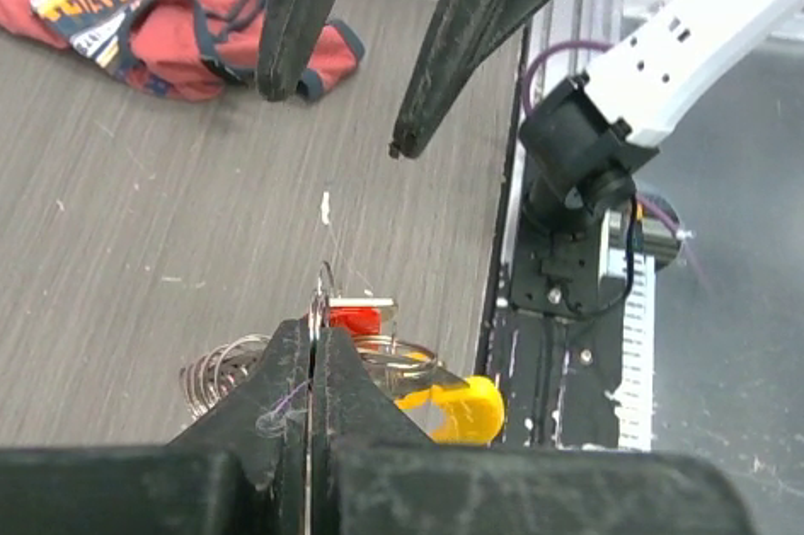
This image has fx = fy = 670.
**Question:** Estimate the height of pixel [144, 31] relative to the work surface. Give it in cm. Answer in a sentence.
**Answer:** It's 5.7 cm up.

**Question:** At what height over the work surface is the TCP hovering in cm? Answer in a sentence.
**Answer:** The tips are 38.0 cm up.

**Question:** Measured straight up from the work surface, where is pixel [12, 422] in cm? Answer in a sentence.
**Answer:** It's 0.0 cm up.

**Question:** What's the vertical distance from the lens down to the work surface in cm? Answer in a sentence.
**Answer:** It's 52.1 cm up.

